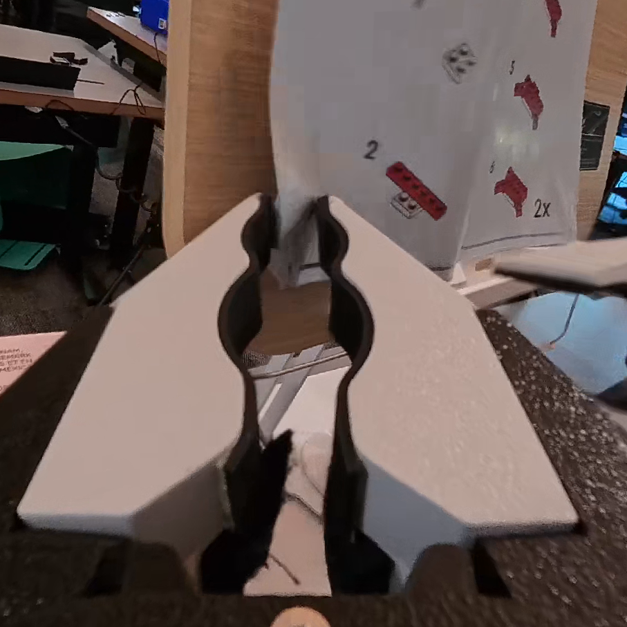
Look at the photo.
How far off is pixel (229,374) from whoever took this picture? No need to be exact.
Around 0.08 m
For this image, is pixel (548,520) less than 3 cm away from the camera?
No
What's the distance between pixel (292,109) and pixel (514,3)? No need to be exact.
Around 0.10 m
